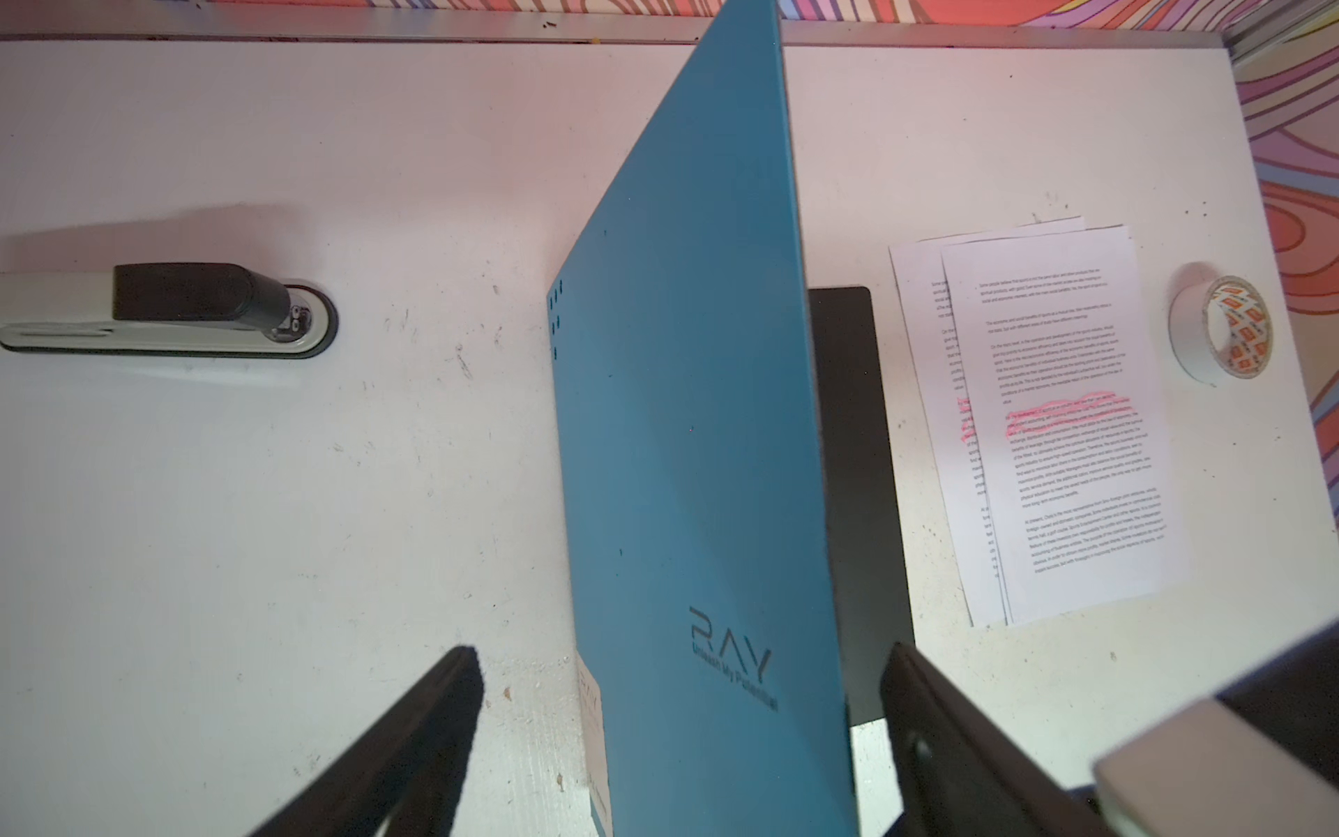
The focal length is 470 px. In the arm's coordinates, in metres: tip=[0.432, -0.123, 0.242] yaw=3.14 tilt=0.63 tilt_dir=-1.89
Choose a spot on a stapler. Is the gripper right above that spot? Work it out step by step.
Stapler: at (197, 309)
Where the gripper would land: (592, 538)
Error right in the picture ≈ -0.195 m
Error up in the picture ≈ 0.116 m
Picture right, in the arm's axes = (cos(yaw), sin(yaw)) = (cos(3.14), sin(3.14)) = (-1.000, 0.002)
Picture up, in the arm's axes = (-sin(yaw), cos(yaw)) = (-0.002, -1.000)
Move = error right × picture right + error up × picture up = -0.195 × (-1.000, 0.002) + 0.116 × (-0.002, -1.000) = (0.195, -0.116) m
Goal = tip + move = (0.432, -0.123) + (0.195, -0.116) = (0.627, -0.239) m
Length of the move = √(0.195² + (-0.116)²) = 0.227 m
Lined up (within 0.02 m)? 0.227 ≥ 0.02, so no
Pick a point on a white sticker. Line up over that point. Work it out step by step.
White sticker: at (588, 690)
Where the gripper would land: (592, 538)
Error right in the picture ≈ -0.003 m
Error up in the picture ≈ -0.079 m
Picture right, in the arm's axes = (cos(yaw), sin(yaw)) = (cos(3.14), sin(3.14)) = (-1.000, 0.002)
Picture up, in the arm's axes = (-sin(yaw), cos(yaw)) = (-0.002, -1.000)
Move = error right × picture right + error up × picture up = -0.003 × (-1.000, 0.002) + (-0.079) × (-0.002, -1.000) = (0.003, 0.079) m
Goal = tip + move = (0.432, -0.123) + (0.003, 0.079) = (0.435, -0.044) m
Length of the move = √(0.003² + 0.079²) = 0.079 m
Lined up to begin with (within 0.02 m)? 0.079 ≥ 0.02, so no
